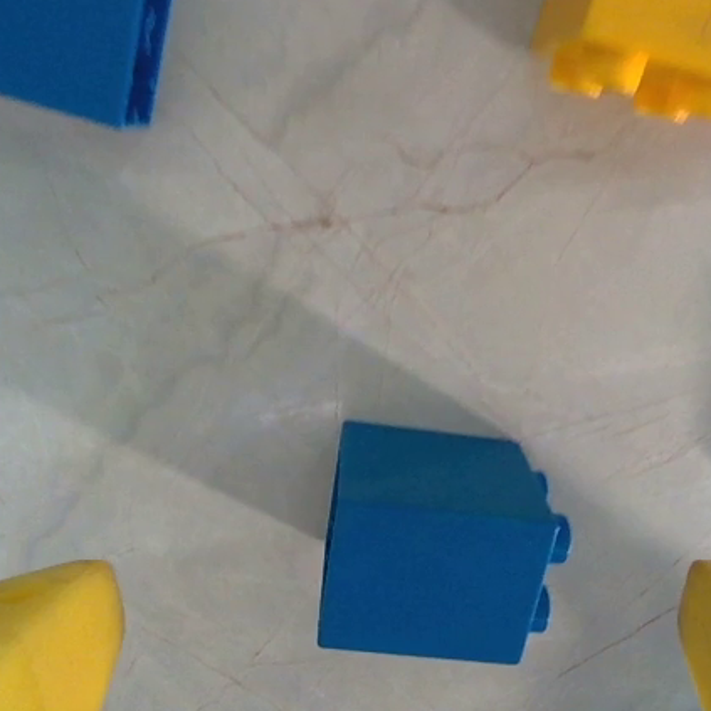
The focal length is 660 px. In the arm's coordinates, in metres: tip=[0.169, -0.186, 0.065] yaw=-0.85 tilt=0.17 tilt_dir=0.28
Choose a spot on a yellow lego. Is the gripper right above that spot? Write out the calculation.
Yellow lego: at (691, 17)
Spot straight below the gripper: (390, 518)
Error right in the image ≈ 0.041 m
Error up in the image ≈ 0.077 m
Image right, in the arm's axes = (cos(yaw), sin(yaw)) = (cos(-0.85), sin(-0.85)) = (0.660, -0.751)
Image up, in the arm's axes = (-sin(yaw), cos(yaw)) = (0.751, 0.660)
Move = error right · image right + error up · image up = 0.041 · (0.660, -0.751) + 0.077 · (0.751, 0.660) = (0.085, 0.020) m
Target = tip + move = (0.169, -0.186) + (0.085, 0.020) = (0.254, -0.166) m
Length of the move = √(0.085² + 0.020²) = 0.087 m
Lined up (within 0.02 m)? 0.087 ≥ 0.02, so no
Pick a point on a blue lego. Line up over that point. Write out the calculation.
Blue lego: at (439, 542)
Spot straight below the gripper: (390, 518)
Error right in the image ≈ 0.008 m
Error up in the image ≈ -0.004 m
Image right, in the arm's axes = (cos(yaw), sin(yaw)) = (cos(-0.85), sin(-0.85)) = (0.660, -0.751)
Image up, in the arm's axes = (-sin(yaw), cos(yaw)) = (0.751, 0.660)
Move = error right · image right + error up · image up = 0.008 · (0.660, -0.751) + (-0.004) · (0.751, 0.660) = (0.002, -0.009) m
Target = tip + move = (0.169, -0.186) + (0.002, -0.009) = (0.171, -0.195) m
Length of the move = √(0.002² + (-0.009)²) = 0.009 m
Lined up before the move (within 0.02 m)? 0.009 < 0.02, so yes
